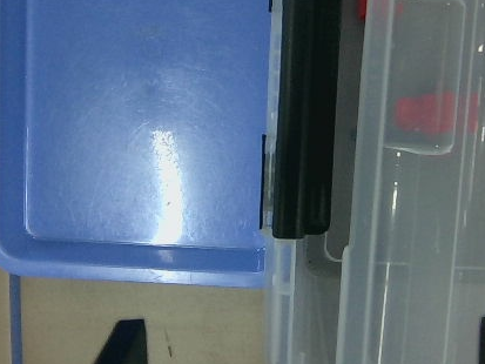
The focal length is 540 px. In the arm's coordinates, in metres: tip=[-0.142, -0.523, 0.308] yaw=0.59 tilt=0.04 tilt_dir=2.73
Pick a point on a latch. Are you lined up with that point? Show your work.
Latch: at (304, 67)
Going straight down, the gripper lands at: (303, 217)
Error right in the picture ≈ 0.001 m
Error up in the picture ≈ 0.081 m
Picture right, in the arm's axes = (cos(yaw), sin(yaw)) = (cos(0.59), sin(0.59)) = (0.831, 0.556)
Picture up, in the arm's axes = (-sin(yaw), cos(yaw)) = (-0.556, 0.831)
Move = error right × picture right + error up × picture up = 0.001 × (0.831, 0.556) + 0.081 × (-0.556, 0.831) = (-0.044, 0.068) m
New position = tip + move = (-0.142, -0.523) + (-0.044, 0.068) = (-0.186, -0.455) m
Length of the move = √((-0.044)² + 0.068²) = 0.081 m
Lined up (within 0.02 m)? 0.081 ≥ 0.02, so no
